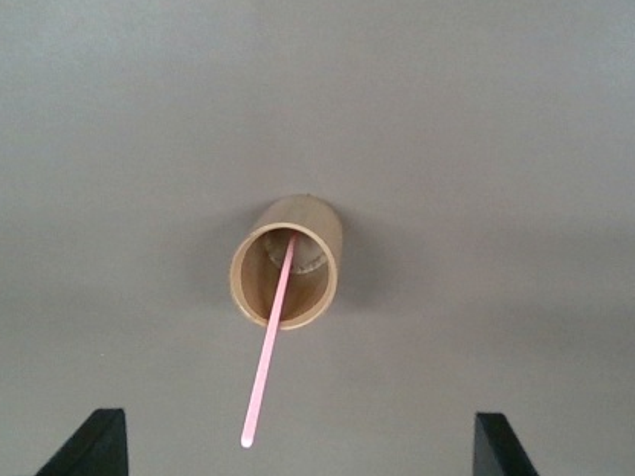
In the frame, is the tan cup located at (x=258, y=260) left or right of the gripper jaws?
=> Left
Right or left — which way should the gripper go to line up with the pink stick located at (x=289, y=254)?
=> Left
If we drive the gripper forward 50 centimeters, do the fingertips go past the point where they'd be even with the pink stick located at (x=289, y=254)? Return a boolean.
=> True
